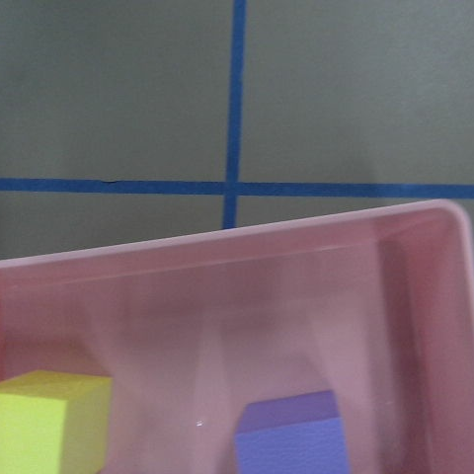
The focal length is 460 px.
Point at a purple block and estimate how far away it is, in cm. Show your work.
Position in the image: (294, 435)
Opposite edges: (236, 432), (343, 432)
Span in the image = 343 - 236 = 107 px
True span ≈ 6.0 cm
Distance from the camera = focal length × true span / span in the image = 460 × 6.0 / 107 = 25.8 cm
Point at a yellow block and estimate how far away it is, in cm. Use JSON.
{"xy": [36, 424], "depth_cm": 26.8}
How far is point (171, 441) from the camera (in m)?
0.32
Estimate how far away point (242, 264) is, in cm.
33.2
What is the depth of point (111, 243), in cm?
34.4
